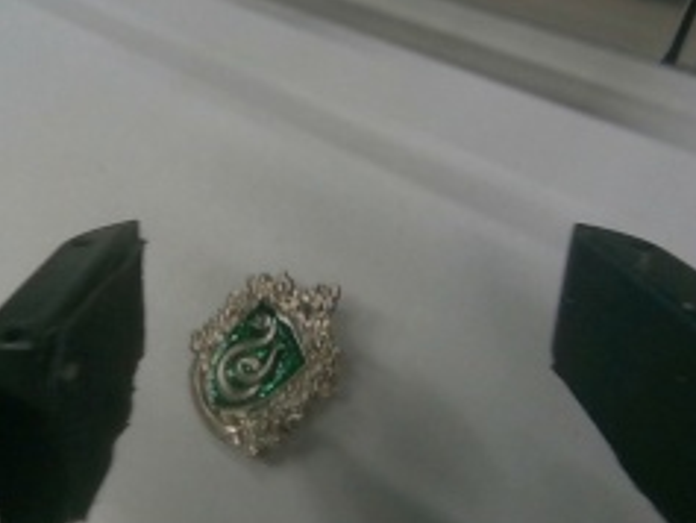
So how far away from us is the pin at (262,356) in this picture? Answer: The depth is 13.2 cm.
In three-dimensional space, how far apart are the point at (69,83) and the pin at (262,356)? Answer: The distance is about 12.3 cm.
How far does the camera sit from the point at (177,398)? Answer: Approximately 14.0 cm.
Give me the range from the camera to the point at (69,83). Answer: Approximately 19.5 cm.
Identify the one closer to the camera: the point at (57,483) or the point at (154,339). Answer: the point at (57,483)
